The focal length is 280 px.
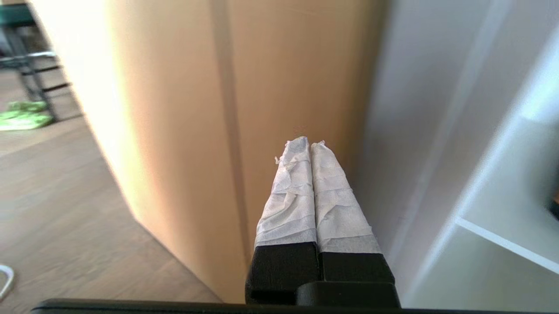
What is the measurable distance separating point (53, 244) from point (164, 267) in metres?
0.412

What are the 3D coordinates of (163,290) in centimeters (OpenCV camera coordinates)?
(-36.0, 39.9, 86.3)

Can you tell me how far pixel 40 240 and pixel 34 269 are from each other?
4.63 inches

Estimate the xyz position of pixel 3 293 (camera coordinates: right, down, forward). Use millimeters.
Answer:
(-820, 393, 831)

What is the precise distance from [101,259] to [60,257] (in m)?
0.135

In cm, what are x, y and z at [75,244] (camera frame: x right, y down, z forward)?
(-71.5, 29.0, 97.3)

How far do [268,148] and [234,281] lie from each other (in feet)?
1.542

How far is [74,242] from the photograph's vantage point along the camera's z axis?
0.979 meters

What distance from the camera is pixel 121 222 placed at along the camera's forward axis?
106.9 cm

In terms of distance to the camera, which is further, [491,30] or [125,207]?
[125,207]

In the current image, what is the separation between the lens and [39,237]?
3.243ft

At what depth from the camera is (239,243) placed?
0.574 m

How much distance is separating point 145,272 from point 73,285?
20.9 centimetres

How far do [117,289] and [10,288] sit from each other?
317mm

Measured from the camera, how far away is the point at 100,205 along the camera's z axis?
1133mm

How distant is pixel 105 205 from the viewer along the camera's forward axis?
1.136 metres

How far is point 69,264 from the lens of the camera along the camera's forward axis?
0.914m

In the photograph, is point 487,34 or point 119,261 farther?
point 119,261

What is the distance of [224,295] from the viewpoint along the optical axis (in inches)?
31.50

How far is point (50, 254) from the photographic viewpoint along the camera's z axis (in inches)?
37.07
